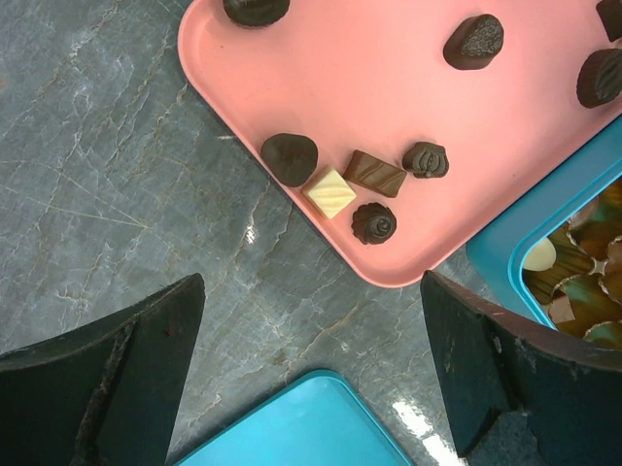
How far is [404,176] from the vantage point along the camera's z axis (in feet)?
0.794

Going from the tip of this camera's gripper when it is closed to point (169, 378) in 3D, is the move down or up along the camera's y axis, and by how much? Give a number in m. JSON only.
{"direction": "down", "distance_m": 0.025}

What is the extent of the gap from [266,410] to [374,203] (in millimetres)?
171

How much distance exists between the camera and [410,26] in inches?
9.33

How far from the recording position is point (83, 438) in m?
0.072

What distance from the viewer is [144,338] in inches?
3.83

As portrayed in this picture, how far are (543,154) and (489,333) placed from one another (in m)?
0.220

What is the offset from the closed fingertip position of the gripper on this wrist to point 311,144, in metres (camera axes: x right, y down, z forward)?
(-0.001, -0.073, 0.078)

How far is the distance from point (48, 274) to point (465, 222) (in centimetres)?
28.4

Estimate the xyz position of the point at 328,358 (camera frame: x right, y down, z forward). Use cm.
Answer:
(0.9, 9.2, 28.2)

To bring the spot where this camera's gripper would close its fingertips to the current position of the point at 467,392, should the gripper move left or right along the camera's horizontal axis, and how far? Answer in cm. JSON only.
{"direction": "right", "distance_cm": 4.4}

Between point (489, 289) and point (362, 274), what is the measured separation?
10.3 cm

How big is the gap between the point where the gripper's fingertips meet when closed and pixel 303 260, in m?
0.115

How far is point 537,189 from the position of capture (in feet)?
0.821

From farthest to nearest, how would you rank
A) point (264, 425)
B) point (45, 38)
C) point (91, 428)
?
point (264, 425) → point (45, 38) → point (91, 428)

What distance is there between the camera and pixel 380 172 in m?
0.239

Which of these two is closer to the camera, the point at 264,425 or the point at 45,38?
the point at 45,38

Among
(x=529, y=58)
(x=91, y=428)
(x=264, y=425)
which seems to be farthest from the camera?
(x=264, y=425)

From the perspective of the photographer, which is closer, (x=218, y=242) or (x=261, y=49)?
(x=261, y=49)

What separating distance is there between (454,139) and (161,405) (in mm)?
229

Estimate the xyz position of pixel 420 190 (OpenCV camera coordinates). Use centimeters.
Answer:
(7.0, -3.0, 25.8)

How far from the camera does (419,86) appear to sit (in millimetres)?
245

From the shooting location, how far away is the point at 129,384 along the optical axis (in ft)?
0.293

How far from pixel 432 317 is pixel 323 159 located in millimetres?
143

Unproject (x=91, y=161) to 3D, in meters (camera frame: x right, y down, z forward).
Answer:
(-0.142, -0.046, 0.238)

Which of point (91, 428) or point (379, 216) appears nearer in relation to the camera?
point (91, 428)

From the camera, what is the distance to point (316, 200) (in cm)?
23.7
